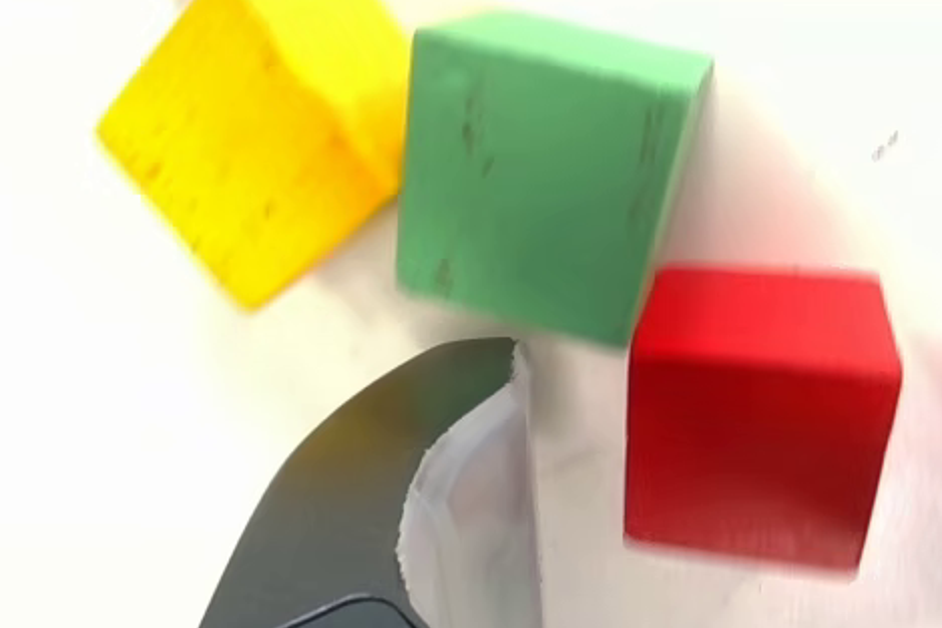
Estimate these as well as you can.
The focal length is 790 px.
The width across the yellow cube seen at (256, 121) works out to 5.4 cm.
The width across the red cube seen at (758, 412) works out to 4.0 cm.
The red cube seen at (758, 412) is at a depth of 12.1 cm.
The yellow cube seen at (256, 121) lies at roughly 12.0 cm from the camera.
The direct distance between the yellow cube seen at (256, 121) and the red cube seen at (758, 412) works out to 8.9 cm.
